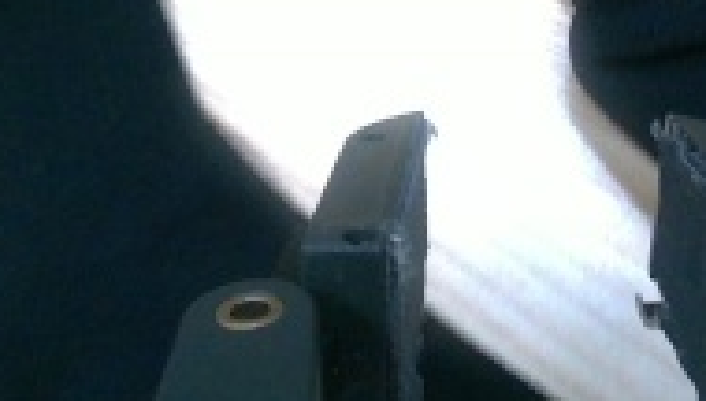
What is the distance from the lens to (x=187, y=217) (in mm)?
171

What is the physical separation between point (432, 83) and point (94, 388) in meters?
0.091

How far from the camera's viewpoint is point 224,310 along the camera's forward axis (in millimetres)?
76

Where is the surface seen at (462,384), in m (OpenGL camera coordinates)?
(0.021, -0.034, -0.151)

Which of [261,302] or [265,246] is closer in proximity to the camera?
[261,302]

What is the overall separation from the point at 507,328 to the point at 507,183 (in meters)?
0.031

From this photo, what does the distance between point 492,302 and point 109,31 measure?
110mm

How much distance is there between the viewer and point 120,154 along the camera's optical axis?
0.590 feet

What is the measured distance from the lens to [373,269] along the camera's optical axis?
0.077 m

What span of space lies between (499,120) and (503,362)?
0.171ft

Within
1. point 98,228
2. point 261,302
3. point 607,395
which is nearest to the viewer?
point 261,302

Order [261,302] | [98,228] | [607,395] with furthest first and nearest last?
[98,228], [607,395], [261,302]

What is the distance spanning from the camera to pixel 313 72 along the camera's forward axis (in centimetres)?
18.5

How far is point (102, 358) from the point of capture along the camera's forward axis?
0.161 meters

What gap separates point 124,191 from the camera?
17.6 cm

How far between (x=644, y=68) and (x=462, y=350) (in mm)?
69

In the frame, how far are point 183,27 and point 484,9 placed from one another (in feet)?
0.235

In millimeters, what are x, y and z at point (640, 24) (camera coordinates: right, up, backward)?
(61, 37, -162)

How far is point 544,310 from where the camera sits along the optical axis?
154mm

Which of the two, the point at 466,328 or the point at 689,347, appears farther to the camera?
the point at 466,328

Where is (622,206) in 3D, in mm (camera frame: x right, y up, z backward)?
(55, -1, -160)

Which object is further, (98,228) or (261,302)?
(98,228)

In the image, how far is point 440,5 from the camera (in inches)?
7.38
